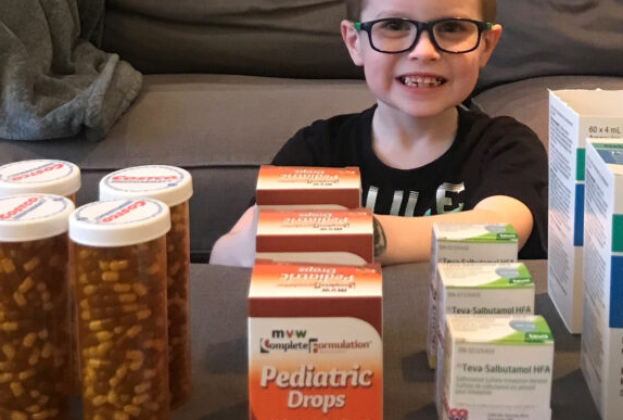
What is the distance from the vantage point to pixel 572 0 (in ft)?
7.31

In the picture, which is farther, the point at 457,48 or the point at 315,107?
the point at 315,107

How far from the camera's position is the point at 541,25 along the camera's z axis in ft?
7.28

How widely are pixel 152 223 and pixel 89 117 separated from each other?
3.61ft

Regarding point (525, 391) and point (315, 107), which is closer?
point (525, 391)

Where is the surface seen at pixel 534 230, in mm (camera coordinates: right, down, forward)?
(349, 32, 1646)

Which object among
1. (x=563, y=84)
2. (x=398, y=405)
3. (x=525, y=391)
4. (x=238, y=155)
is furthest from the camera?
(x=563, y=84)

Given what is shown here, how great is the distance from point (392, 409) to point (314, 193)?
0.20 metres

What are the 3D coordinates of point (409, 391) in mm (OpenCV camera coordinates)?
(84, 155, 903)

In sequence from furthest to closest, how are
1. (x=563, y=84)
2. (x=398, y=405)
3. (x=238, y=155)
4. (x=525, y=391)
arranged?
1. (x=563, y=84)
2. (x=238, y=155)
3. (x=398, y=405)
4. (x=525, y=391)

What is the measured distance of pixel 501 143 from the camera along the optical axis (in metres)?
1.47

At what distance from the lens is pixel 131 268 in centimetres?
74

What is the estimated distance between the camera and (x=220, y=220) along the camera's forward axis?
5.83 ft

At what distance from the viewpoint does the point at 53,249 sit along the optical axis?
2.49ft

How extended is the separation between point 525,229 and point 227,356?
0.49 metres

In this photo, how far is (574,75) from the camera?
7.31ft

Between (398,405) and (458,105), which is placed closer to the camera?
(398,405)

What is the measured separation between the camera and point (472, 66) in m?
1.40

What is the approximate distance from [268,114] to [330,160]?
1.44 ft

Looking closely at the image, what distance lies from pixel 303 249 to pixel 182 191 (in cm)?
11

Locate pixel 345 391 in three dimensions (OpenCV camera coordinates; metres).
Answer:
(0.02, 0.12, 0.71)

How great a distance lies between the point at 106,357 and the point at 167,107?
126cm

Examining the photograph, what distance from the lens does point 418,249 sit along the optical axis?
3.80 feet
